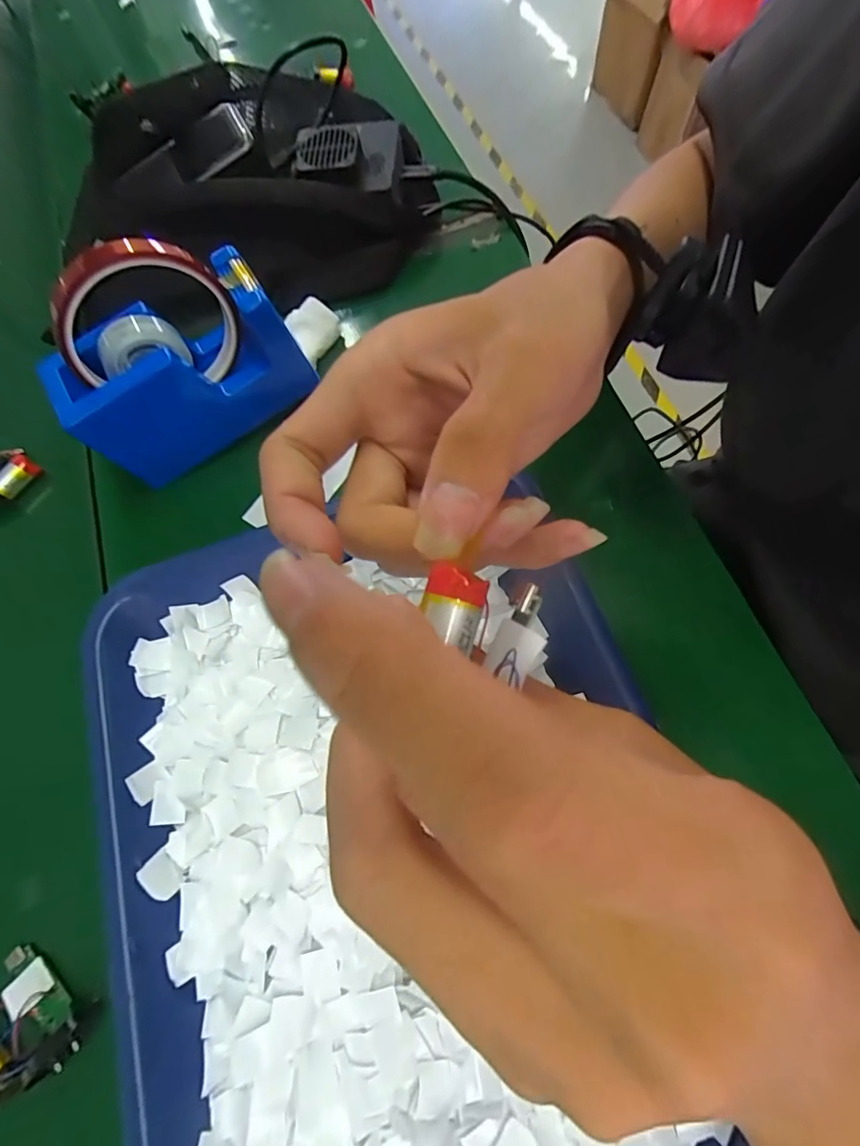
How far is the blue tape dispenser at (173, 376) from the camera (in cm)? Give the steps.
Edges: (52, 410), (260, 284)
Actual size ≈ 13.6 cm
Size in the image = √((260 - 52)² + (410 - 284)²) = 243 px
Focal length ≈ 500 px
Distance from the camera = focal length × actual size / size in the image = 500 × 13.6 / 243 = 28.0 cm
